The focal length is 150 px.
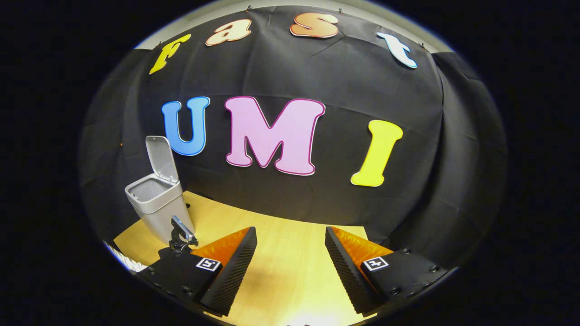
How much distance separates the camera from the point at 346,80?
0.374 m

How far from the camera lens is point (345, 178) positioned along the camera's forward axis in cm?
52.9

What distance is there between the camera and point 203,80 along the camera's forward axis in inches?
16.01

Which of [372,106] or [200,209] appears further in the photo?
[200,209]

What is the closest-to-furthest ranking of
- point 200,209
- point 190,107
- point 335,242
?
1. point 335,242
2. point 190,107
3. point 200,209

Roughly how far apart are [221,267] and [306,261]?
0.536 metres

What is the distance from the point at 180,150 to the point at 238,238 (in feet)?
2.277

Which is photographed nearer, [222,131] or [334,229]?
[334,229]

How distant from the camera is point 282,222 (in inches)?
26.46

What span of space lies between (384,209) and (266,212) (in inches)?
23.38

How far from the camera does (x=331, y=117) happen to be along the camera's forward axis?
1.433 feet

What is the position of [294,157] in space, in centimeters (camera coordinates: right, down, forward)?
(1.0, -3.7, 51.8)

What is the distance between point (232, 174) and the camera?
23.51 inches

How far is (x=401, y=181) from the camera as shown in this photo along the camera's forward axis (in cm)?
49.4

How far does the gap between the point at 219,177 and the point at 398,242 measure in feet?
3.411

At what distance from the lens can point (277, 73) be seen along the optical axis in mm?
389

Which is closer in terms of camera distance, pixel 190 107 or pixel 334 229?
pixel 334 229

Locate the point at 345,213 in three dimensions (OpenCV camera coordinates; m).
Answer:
(0.258, 0.250, 0.617)

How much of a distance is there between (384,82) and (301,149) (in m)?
0.433

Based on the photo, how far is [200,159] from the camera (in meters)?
0.582

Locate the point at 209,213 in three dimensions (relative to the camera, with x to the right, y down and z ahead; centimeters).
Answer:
(-43.8, 27.9, 64.4)

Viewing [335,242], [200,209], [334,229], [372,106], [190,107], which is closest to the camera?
[335,242]

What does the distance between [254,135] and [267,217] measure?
0.471 m
